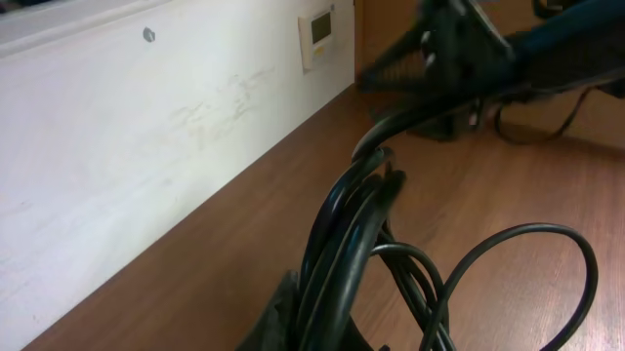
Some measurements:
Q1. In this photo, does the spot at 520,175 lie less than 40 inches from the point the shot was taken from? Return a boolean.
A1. true

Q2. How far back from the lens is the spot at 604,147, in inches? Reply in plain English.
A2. About 27.1 inches from the camera.

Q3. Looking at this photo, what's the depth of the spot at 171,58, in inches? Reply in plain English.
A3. It's roughly 19.6 inches from the lens.

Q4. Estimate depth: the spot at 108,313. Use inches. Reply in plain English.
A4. Close to 19.7 inches.

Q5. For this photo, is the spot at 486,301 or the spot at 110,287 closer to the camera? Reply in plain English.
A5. The spot at 486,301 is in front.

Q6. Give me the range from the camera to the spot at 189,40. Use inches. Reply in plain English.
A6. About 20.3 inches.

